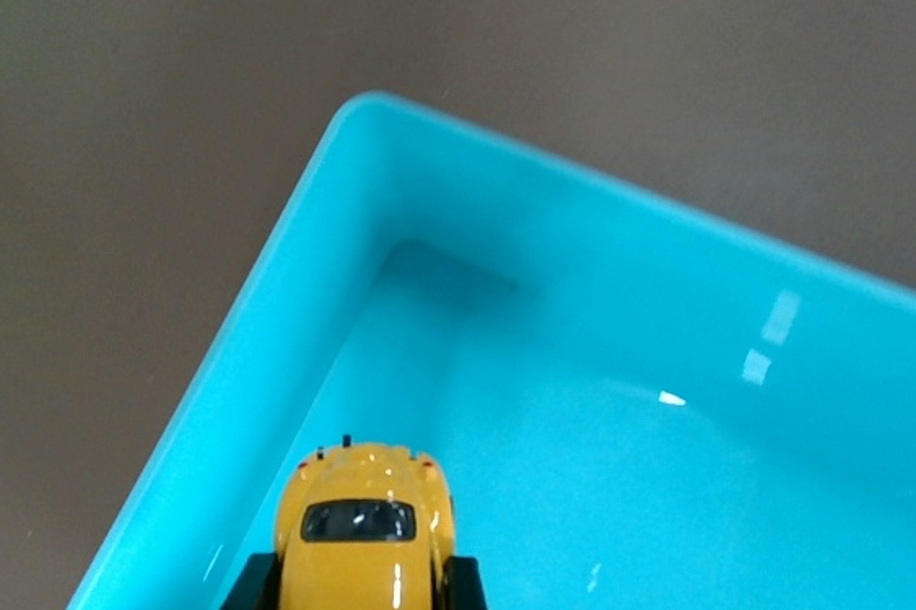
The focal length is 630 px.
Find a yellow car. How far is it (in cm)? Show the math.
Location: (365, 516)
Endpoints: (280, 595), (440, 595)
Span in pixels = 440 − 280 = 160 px
Physical span ≈ 3.6 cm
Distance from the camera = focal length × physical span ÷ span in pixels = 630 × 3.6 ÷ 160 = 14.2 cm
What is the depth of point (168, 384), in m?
0.317
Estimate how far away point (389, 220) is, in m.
0.293
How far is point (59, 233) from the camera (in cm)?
34.3
